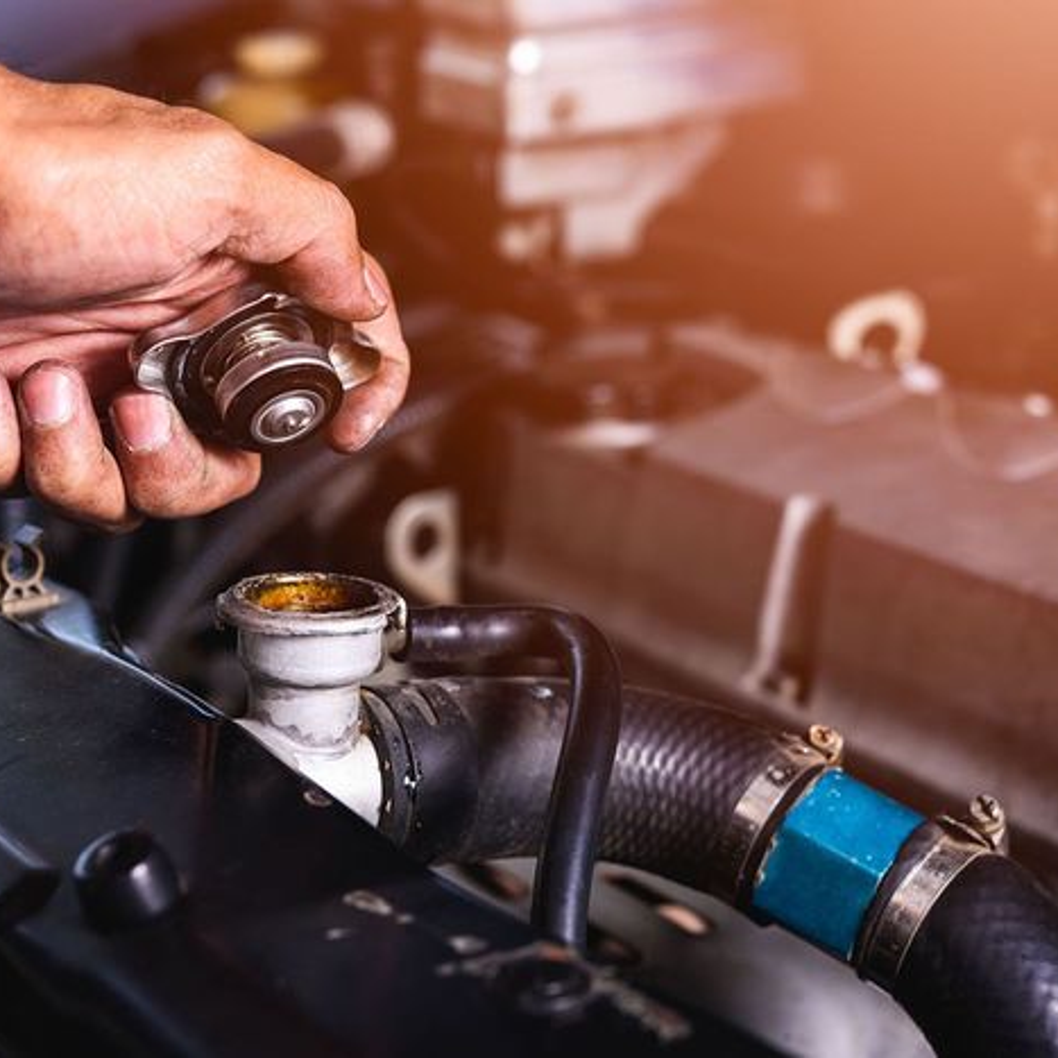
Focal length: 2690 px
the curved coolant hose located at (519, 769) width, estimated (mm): 44
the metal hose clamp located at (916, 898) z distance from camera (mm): 659
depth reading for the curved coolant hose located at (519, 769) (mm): 700
